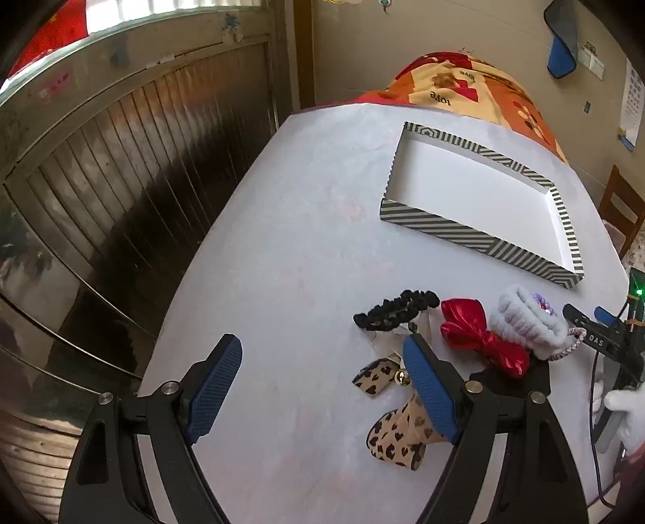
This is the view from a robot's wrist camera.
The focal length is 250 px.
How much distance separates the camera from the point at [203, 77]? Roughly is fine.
292 mm
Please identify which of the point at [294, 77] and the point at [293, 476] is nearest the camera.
the point at [293, 476]
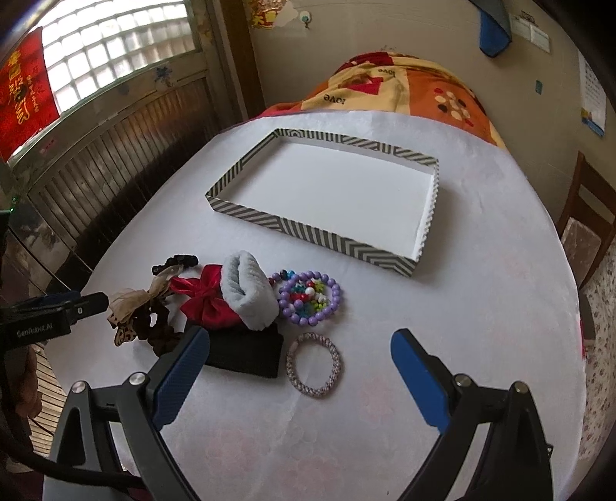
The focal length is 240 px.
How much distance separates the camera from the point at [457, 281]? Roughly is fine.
243 mm
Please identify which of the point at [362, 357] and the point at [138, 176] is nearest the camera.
the point at [362, 357]
